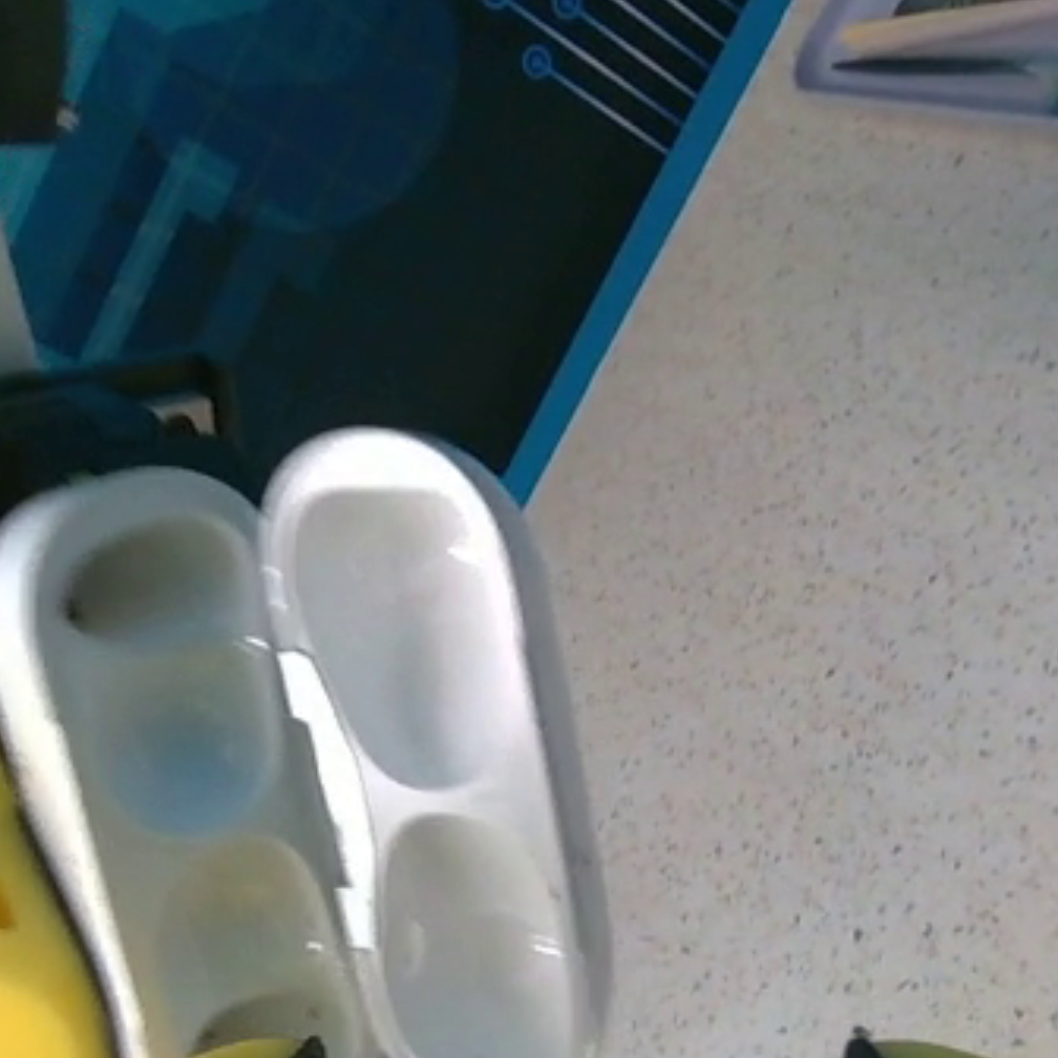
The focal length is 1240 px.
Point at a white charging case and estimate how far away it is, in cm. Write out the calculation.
Location: (284, 722)
Endpoints: (44, 850), (577, 750)
Span in the image = √((577 − 44)² + (850 − 750)²) = 542 px
Actual span ≈ 4.7 cm
Depth = focal length × actual span ÷ span in the image = 1240 × 4.7 ÷ 542 = 10.8 cm
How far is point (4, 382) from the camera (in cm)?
16.8
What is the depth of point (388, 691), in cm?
10.5
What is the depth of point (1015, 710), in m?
0.360
